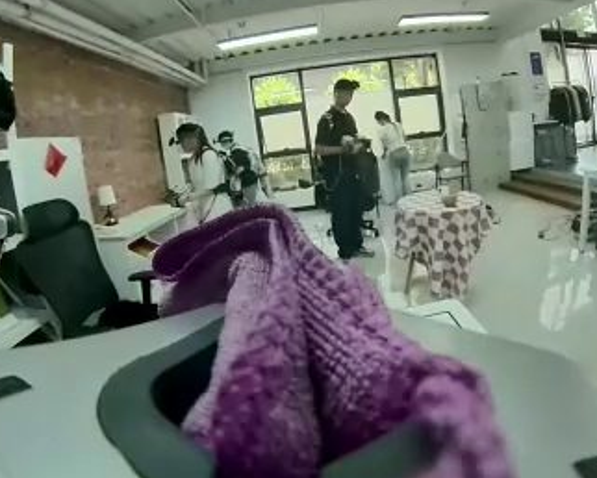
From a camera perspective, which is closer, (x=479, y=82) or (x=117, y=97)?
(x=117, y=97)

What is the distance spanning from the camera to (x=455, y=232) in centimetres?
182.4

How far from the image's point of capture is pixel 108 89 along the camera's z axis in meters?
2.612

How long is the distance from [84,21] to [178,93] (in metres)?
2.938

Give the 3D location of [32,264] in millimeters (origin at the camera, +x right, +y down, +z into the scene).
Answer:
(-1356, 219, 1156)

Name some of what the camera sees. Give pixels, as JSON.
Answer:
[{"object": "cloth", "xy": [310, 395]}]

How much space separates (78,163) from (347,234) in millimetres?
2553

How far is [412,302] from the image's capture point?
7.595 feet

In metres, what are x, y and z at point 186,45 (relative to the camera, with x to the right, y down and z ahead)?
(-1.801, -2.980, 3.534)

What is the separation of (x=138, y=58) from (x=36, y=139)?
7.573 feet

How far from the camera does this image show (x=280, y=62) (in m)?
4.517

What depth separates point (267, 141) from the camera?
204.72 inches

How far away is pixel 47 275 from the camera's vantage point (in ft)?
4.036

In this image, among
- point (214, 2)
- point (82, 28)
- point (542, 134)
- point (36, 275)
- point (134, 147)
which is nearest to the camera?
point (36, 275)

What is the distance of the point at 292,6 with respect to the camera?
2482 millimetres

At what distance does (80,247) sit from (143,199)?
2159 mm

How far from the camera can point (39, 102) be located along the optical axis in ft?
5.637

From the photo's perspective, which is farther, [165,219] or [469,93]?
[469,93]
